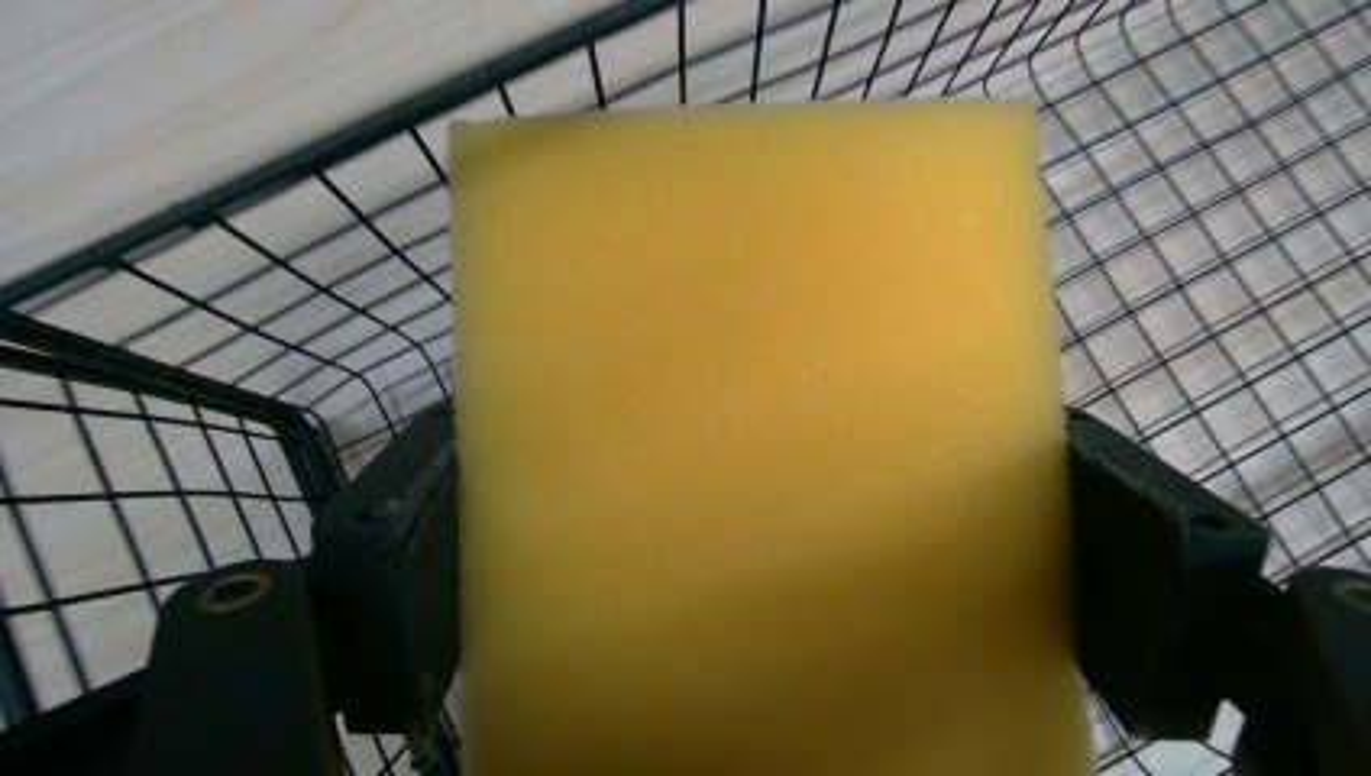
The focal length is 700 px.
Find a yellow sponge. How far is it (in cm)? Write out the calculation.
Pixel: (751, 438)
Edge pixels: (460, 450), (1061, 436)
Size in pixels = sqrt((1061 - 460)^2 + (450 - 436)^2) = 601 px
True size: about 6.2 cm
Distance from the camera = focal length * true size / size in pixels = 700 * 6.2 / 601 = 7.2 cm
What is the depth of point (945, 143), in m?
0.070
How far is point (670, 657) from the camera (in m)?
0.069
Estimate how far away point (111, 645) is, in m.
0.150
